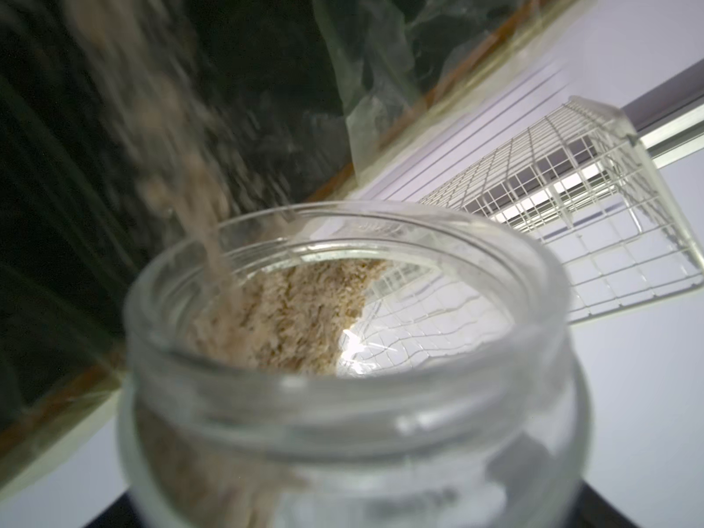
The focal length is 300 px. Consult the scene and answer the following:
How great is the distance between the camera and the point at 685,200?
0.766 ft

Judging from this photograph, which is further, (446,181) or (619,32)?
(446,181)

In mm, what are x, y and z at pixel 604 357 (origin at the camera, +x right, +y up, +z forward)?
(272, -93, 318)

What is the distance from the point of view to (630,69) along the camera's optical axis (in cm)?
22.9

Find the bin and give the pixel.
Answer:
[28,182]

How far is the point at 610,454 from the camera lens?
366 millimetres

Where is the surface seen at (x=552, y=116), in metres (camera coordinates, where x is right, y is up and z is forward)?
(0.176, 0.121, 0.257)

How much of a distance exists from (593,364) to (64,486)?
0.726 metres

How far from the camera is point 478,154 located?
0.987 feet

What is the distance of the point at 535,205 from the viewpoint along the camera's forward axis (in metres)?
0.279

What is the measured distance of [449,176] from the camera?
1.062ft

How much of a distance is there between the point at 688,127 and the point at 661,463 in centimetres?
35.3

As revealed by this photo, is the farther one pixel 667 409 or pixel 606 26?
pixel 667 409

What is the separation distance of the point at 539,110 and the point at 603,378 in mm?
278

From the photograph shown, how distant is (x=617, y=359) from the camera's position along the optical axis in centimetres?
31.2

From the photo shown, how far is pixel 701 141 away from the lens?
0.687 feet

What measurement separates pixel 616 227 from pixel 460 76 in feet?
0.849

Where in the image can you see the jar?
(347,388)

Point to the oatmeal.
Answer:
[293,320]

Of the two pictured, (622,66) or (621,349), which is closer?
(622,66)
